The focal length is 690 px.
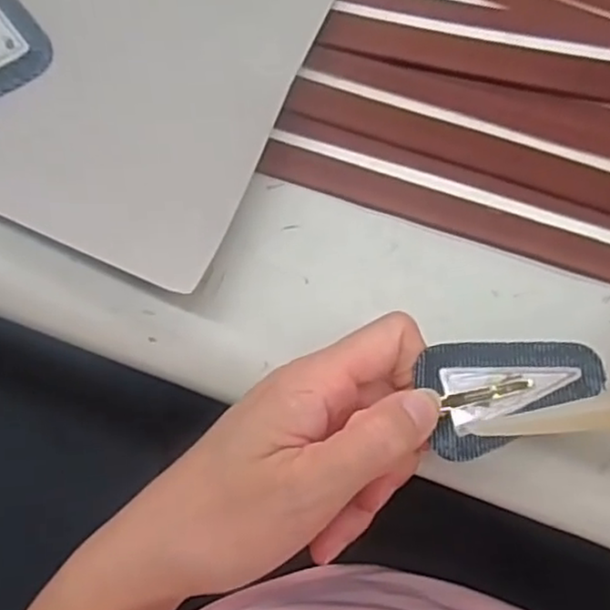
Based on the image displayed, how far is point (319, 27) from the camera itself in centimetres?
28.9

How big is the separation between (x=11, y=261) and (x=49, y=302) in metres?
0.026

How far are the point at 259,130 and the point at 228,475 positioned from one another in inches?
5.62

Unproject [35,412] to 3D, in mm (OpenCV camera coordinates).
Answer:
(-634, 253, 1593)

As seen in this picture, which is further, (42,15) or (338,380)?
(42,15)

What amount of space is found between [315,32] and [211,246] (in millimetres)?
99

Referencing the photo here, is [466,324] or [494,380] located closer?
[494,380]

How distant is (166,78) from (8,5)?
0.079 m

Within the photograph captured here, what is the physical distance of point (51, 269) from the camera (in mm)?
301

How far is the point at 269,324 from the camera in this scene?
0.293 metres

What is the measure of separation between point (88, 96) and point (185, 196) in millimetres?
65

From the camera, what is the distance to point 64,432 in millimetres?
1634

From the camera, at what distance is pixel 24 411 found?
62.20 inches

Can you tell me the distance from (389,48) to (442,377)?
139 millimetres

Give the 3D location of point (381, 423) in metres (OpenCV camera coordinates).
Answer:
(0.024, 0.038, 0.218)

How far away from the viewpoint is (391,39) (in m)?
0.291

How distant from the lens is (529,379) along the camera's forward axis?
249 millimetres

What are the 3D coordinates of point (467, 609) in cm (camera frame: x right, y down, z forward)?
(9.3, 17.6, 39.2)

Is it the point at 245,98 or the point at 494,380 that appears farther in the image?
the point at 245,98

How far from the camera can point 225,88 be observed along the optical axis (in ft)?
0.951

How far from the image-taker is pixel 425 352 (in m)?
0.250
